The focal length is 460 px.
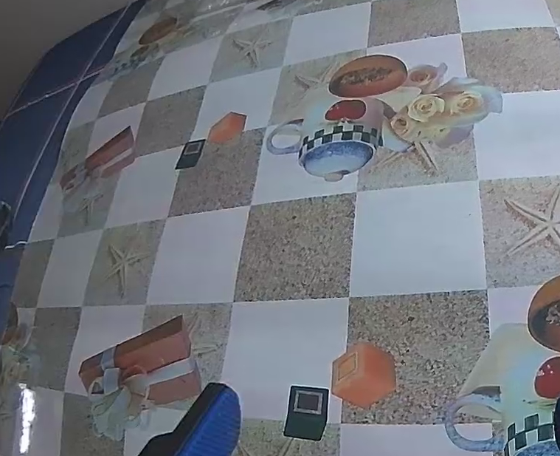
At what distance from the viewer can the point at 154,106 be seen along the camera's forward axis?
0.380 meters

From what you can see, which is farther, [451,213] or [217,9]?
[217,9]

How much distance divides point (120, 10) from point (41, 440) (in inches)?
21.97

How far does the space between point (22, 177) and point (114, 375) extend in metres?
0.311

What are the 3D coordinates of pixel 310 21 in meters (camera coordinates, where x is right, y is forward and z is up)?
(0.017, 0.348, 0.171)

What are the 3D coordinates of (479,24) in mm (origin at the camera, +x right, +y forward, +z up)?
(130, 271, 146)

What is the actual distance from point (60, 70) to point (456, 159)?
0.571 meters

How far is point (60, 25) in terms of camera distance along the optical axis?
24.66 inches

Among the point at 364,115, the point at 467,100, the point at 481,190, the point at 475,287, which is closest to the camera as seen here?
the point at 475,287

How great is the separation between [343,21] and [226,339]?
25.2cm

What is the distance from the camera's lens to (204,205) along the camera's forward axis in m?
0.294

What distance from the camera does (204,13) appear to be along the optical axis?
0.443 m

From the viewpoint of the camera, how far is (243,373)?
22.2 centimetres

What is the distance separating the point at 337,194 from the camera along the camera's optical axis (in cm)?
25.2

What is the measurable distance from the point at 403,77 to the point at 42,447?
1.161 ft

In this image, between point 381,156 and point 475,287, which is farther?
point 381,156

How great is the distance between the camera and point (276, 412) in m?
0.204

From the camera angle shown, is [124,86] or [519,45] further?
[124,86]

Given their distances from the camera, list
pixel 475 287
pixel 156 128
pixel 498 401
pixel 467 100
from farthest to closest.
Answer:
pixel 156 128 → pixel 467 100 → pixel 475 287 → pixel 498 401

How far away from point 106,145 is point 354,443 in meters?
0.329

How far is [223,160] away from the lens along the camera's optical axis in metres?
0.307

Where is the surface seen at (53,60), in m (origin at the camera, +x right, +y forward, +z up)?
(-0.369, 0.616, 0.260)

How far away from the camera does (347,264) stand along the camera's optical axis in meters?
0.228
